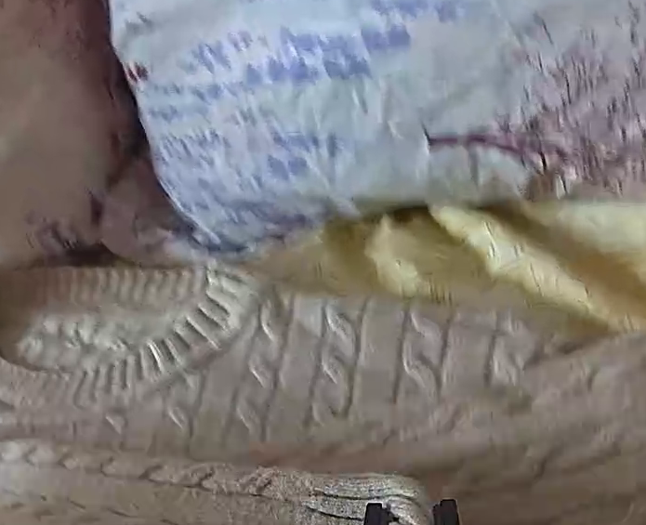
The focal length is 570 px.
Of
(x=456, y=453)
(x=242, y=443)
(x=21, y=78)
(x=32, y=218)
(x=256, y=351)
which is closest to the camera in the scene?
(x=456, y=453)

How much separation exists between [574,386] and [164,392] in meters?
0.15

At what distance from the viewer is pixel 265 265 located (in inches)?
9.78

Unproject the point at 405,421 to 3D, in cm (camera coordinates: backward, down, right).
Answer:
(-16.0, 4.6, 2.4)

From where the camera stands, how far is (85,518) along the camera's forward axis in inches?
6.80

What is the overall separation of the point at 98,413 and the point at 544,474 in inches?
6.68

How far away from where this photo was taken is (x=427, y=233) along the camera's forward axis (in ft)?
0.78

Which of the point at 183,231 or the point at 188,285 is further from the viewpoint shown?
the point at 183,231

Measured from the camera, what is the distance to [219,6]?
0.20m

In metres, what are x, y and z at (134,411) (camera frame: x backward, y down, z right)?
(-0.206, 0.054, -0.073)

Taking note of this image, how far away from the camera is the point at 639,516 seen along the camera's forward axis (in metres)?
0.10

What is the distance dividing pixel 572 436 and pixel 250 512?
9.2 cm

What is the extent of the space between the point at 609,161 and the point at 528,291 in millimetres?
57

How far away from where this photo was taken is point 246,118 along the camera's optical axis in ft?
0.74

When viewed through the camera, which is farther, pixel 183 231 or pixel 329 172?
pixel 183 231

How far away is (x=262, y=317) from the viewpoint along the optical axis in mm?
218

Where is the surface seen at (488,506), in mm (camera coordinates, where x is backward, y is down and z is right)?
(-123, 58, 39)

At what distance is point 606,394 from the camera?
0.427 ft

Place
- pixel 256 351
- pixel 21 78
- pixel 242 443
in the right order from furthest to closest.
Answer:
pixel 21 78, pixel 256 351, pixel 242 443

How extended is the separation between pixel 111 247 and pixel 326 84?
0.536 feet

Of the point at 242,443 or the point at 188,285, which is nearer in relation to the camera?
the point at 242,443

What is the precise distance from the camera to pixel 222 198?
254 millimetres

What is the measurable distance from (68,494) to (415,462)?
0.420 feet
